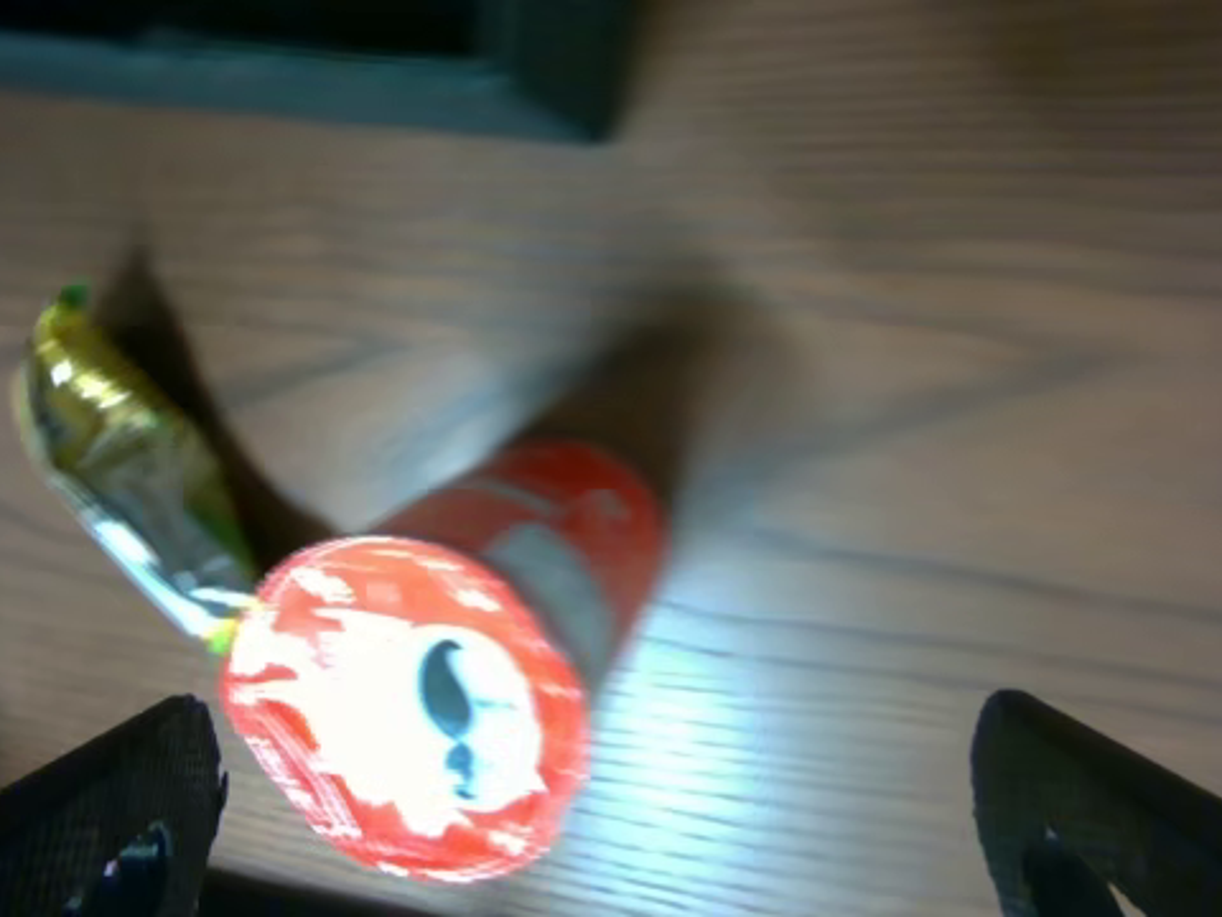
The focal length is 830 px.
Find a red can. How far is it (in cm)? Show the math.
Position in the image: (434, 632)
Edges: (269, 577), (591, 696)
Span in pixels = √((591 − 269)² + (696 − 577)²) = 343 px
Real span ≈ 6.5 cm
Distance from the camera = focal length × real span / span in pixels = 830 × 6.5 / 343 = 15.7 cm
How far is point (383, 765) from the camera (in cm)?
15.7
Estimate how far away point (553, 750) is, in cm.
15.2
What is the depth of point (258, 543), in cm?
27.5
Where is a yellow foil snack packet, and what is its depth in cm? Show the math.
Position in the image: (118, 449)
Edges: (82, 521), (195, 429)
Span in pixels = √((195 − 82)² + (521 − 429)²) = 146 px
Real span ≈ 4.2 cm
Distance from the camera = focal length × real span / span in pixels = 830 × 4.2 / 146 = 23.9 cm
